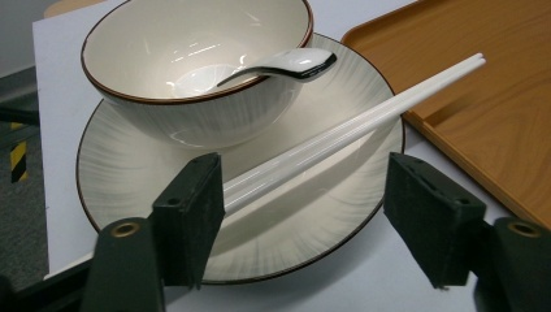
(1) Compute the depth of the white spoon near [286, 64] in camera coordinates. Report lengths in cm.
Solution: 9.3 centimeters.
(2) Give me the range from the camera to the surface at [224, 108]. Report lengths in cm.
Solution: 11.4 centimeters.
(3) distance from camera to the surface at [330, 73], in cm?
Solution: 19.8 centimeters.
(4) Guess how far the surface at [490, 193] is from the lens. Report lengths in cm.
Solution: 15.3 centimeters.
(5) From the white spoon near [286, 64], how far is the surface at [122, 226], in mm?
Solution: 67 millimeters.
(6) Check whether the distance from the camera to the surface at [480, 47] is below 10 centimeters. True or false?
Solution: False.
